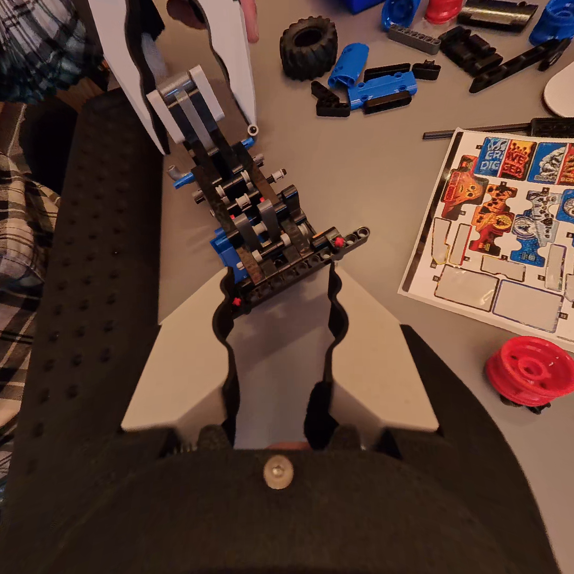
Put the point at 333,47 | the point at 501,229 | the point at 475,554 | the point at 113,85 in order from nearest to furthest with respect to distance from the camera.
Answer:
the point at 475,554
the point at 501,229
the point at 333,47
the point at 113,85

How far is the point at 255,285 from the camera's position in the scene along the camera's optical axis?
14.5 centimetres

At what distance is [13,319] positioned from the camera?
8.10 inches

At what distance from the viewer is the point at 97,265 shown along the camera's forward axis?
210 mm

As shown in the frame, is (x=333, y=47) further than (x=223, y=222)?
Yes

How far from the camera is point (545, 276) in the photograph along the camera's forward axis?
165mm

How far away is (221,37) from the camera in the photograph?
0.545ft

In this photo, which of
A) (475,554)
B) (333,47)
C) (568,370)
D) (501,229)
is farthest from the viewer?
(333,47)

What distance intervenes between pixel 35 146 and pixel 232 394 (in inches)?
24.45

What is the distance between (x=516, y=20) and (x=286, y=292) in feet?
1.00

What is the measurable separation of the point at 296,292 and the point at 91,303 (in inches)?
6.26

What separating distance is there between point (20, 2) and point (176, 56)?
140mm

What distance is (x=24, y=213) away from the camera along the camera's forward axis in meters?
0.24

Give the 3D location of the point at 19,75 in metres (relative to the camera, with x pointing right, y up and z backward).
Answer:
(-0.289, 0.226, -0.277)

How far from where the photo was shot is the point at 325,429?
0.519 ft

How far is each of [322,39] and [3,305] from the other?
0.36 meters

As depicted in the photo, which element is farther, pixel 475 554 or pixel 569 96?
pixel 569 96

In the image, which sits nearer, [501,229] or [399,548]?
[399,548]

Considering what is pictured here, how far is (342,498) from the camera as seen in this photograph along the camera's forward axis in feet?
0.15

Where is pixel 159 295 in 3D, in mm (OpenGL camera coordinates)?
(-107, -7, -214)

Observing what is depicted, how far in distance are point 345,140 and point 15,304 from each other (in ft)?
1.02

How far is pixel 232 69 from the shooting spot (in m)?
0.17

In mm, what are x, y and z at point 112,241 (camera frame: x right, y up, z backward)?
(-148, 38, -216)
